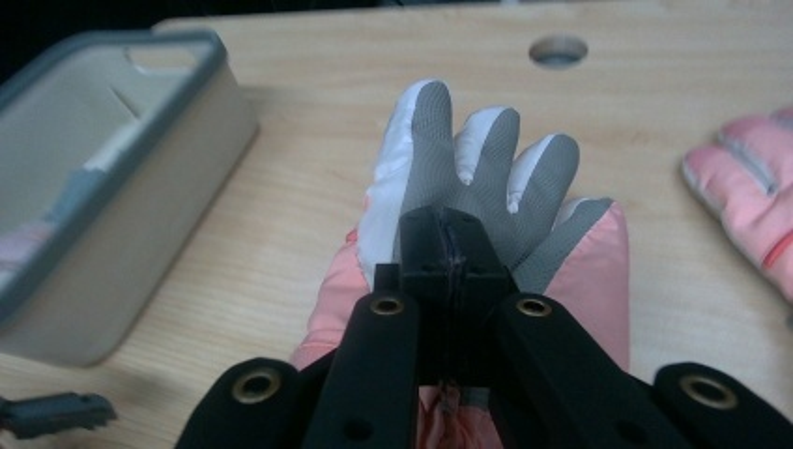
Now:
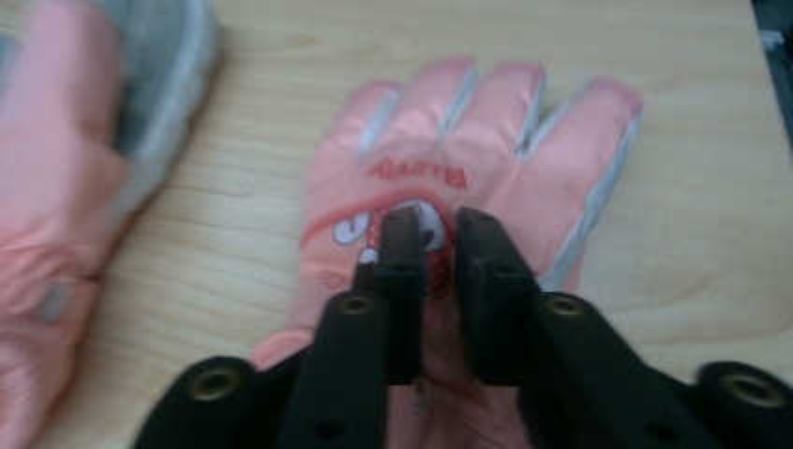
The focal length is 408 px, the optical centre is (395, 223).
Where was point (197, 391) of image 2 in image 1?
on the gripper
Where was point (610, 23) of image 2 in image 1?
out of view
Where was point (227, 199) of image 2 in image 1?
hidden
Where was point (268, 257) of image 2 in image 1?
hidden
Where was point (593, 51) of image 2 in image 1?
out of view
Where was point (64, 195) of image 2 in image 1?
hidden
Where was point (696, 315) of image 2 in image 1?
out of view
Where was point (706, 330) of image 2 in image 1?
out of view
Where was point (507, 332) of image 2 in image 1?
on the gripper
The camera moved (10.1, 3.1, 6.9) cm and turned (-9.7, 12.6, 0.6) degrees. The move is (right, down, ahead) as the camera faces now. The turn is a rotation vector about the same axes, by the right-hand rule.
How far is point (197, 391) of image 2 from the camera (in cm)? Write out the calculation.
Same point in image 1: it moves with the camera, so can't triangulate
Estimated depth ≈ 5.5 cm
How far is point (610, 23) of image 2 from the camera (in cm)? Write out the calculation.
Same point in image 1: out of view, so can't triangulate
Estimated depth ≈ 21.3 cm
